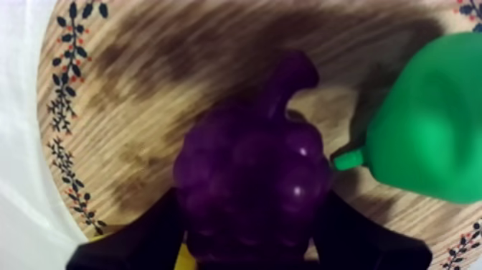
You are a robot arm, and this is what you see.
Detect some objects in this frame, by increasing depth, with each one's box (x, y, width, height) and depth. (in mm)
1. green plastic toy fruit: [334, 33, 148, 170]; 76 mm
2. round wooden placemat: [38, 0, 444, 269]; 136 mm

